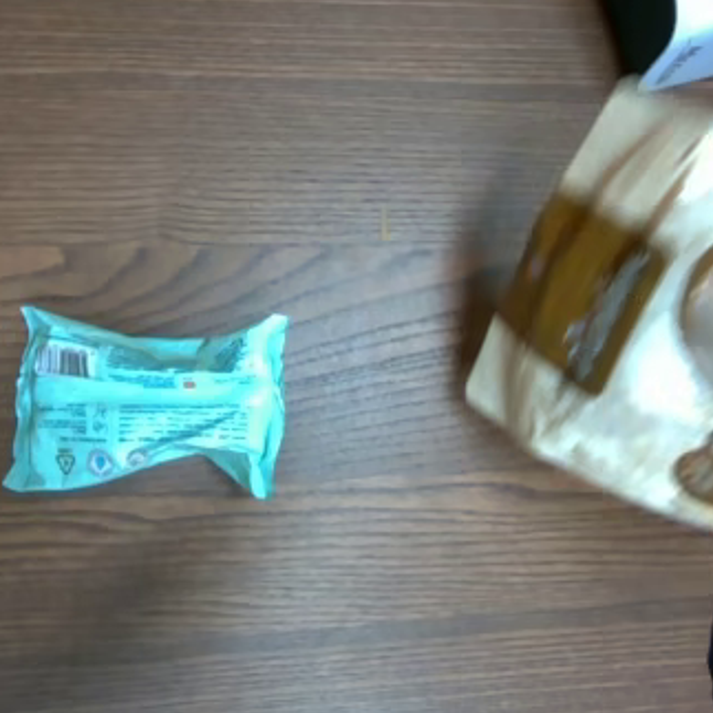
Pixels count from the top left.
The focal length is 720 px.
Measured at the fingertips, my distance to the teal packet is 9.4 in.
